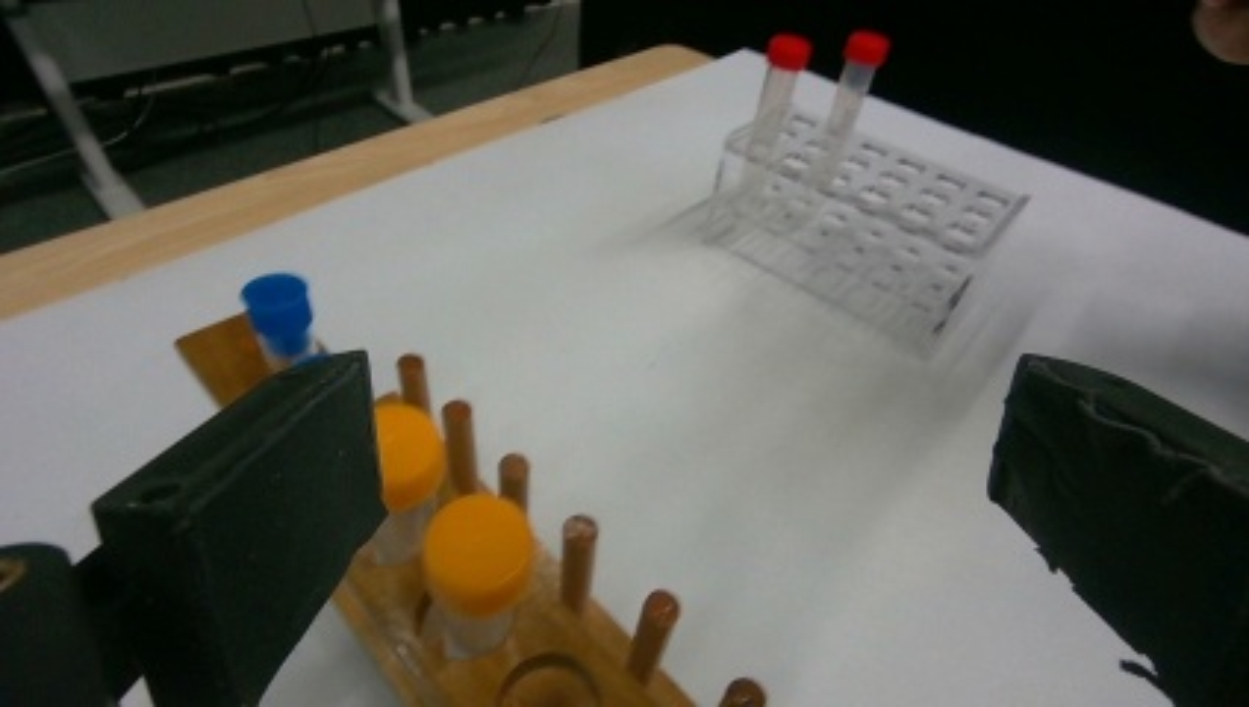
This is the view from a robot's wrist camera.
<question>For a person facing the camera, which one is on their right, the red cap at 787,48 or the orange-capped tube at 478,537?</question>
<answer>the orange-capped tube</answer>
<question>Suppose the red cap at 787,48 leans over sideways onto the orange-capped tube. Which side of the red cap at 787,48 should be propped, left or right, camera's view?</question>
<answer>left</answer>
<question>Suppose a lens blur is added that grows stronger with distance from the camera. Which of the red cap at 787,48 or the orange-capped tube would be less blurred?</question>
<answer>the orange-capped tube</answer>
